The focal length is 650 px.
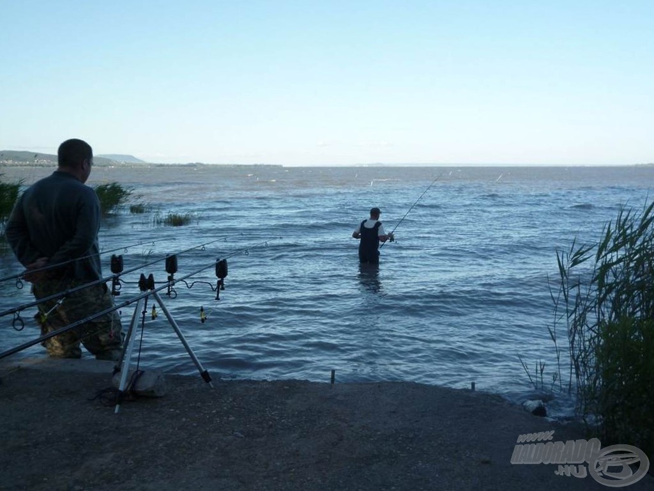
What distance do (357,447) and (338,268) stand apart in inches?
444

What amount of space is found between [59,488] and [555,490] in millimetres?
2923

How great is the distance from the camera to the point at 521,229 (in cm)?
2552

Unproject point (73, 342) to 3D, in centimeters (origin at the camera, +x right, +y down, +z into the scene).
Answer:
(-219, 84, 561)

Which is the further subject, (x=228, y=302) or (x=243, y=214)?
(x=243, y=214)

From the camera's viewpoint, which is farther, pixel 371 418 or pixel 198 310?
pixel 198 310

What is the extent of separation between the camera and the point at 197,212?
32.5m

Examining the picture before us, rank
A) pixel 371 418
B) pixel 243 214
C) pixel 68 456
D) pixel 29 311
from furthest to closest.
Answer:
pixel 243 214 → pixel 29 311 → pixel 371 418 → pixel 68 456

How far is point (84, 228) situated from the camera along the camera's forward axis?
493 centimetres

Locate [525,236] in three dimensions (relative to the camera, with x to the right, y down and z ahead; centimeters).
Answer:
(705, -31, 2294)

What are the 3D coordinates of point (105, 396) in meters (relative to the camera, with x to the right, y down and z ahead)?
(-1.69, 1.15, 4.95)

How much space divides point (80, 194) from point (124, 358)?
130 cm

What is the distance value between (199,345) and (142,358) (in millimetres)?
927

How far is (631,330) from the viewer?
4621mm

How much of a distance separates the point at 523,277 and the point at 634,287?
353 inches

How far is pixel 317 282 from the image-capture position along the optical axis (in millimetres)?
13672

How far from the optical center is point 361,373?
24.9ft

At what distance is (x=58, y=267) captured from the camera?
523cm

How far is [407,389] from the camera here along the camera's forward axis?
5691 millimetres

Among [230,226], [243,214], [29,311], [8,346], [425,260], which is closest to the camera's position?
[8,346]

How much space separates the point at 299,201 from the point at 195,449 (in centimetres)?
3864

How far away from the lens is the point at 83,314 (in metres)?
5.30
